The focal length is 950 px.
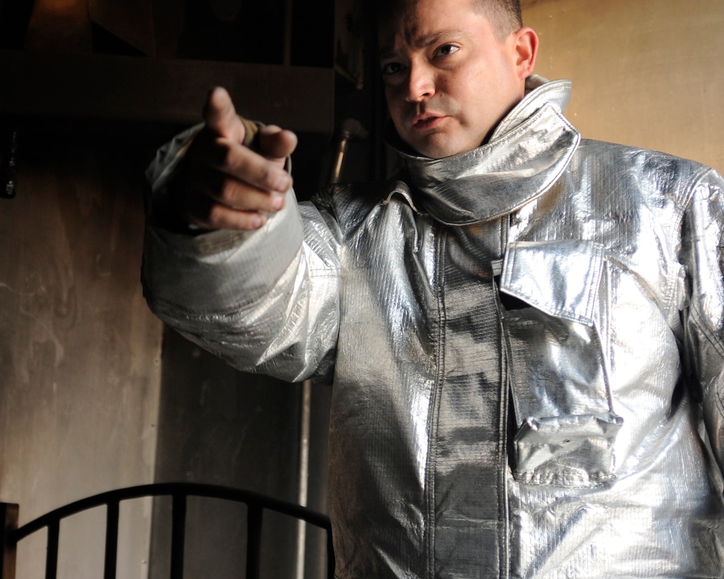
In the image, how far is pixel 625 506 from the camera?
1102 millimetres

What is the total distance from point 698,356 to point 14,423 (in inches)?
69.5

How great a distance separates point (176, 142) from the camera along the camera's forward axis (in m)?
1.04

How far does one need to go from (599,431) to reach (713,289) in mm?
242

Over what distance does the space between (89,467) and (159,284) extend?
166cm

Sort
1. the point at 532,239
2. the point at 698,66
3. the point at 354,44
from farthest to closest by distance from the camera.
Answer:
the point at 354,44 → the point at 698,66 → the point at 532,239

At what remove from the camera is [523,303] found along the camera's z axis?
3.80ft

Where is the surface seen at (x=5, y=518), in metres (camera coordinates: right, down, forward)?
(-0.87, 0.56, 2.23)

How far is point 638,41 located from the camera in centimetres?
236

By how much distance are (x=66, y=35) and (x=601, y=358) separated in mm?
1614

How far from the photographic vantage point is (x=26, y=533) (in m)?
2.25

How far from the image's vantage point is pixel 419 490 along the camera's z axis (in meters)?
1.13

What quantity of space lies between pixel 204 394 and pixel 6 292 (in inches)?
25.5

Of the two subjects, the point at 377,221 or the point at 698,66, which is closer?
the point at 377,221

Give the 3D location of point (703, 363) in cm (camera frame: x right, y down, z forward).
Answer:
(41, 9, 120)

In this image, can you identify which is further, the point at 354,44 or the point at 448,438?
the point at 354,44

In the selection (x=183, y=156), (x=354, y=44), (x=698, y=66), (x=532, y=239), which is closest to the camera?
(x=183, y=156)

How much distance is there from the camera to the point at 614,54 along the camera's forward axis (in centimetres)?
238

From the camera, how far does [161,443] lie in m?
2.78

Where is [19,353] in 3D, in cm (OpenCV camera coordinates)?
(-90, 17, 241)

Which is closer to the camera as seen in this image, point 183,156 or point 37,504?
point 183,156

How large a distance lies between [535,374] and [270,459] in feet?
5.13

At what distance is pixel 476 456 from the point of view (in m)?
1.12
